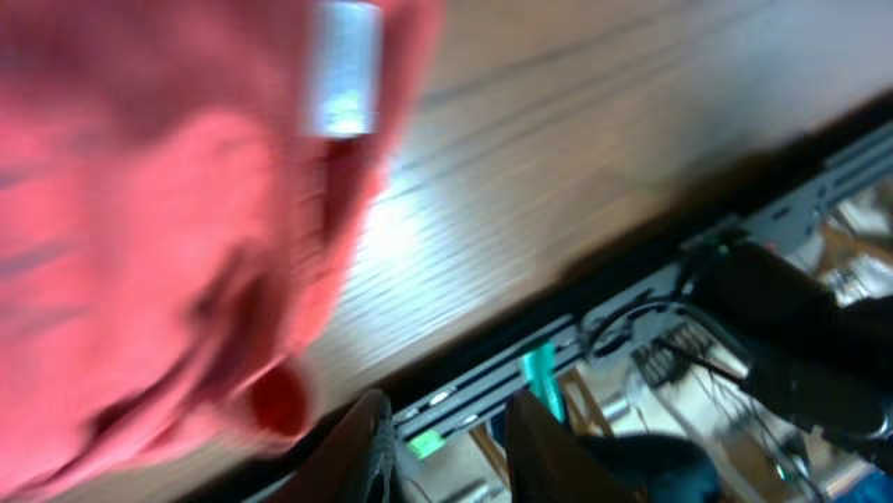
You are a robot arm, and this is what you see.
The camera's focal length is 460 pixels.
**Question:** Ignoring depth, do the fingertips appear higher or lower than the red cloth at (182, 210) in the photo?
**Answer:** lower

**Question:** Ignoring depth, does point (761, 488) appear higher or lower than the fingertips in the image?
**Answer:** lower

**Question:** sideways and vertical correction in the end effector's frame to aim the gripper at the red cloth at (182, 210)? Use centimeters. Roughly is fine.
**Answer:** left: 7 and up: 3

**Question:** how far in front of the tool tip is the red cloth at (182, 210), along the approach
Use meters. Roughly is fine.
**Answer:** 0.05

